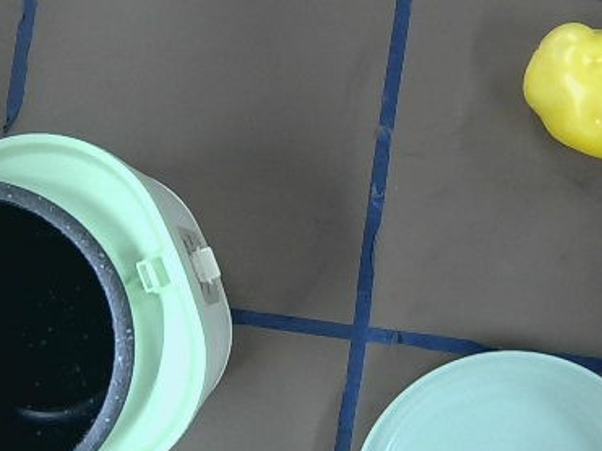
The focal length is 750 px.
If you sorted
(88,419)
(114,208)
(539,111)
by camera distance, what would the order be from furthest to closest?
1. (539,111)
2. (88,419)
3. (114,208)

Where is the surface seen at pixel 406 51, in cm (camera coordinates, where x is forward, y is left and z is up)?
(49.4, -6.9, 11.4)

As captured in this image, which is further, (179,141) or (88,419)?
(179,141)

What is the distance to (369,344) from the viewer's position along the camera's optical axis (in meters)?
0.490

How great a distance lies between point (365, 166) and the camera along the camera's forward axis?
493 mm

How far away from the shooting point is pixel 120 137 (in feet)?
1.642

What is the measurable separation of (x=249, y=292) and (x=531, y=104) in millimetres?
217

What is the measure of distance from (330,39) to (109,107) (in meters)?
0.152

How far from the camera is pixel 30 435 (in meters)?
0.405

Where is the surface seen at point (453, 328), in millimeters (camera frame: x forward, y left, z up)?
(488, -100, -68)

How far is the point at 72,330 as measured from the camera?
43.7 cm

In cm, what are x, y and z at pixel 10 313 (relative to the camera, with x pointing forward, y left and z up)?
(43.9, 16.9, -5.2)

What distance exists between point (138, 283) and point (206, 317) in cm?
4.0

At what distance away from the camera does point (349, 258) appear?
49.2cm

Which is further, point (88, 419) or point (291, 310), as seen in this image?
point (291, 310)

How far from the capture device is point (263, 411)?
49.1 centimetres

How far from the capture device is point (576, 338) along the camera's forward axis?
0.484 metres

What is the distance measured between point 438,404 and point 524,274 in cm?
10.2

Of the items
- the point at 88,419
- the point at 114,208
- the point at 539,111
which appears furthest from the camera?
the point at 539,111

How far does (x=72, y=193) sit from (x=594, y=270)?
33.0 centimetres

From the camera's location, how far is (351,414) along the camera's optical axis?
1.604 ft

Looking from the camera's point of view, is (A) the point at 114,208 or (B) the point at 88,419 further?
(B) the point at 88,419

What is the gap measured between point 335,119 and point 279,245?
0.297 feet
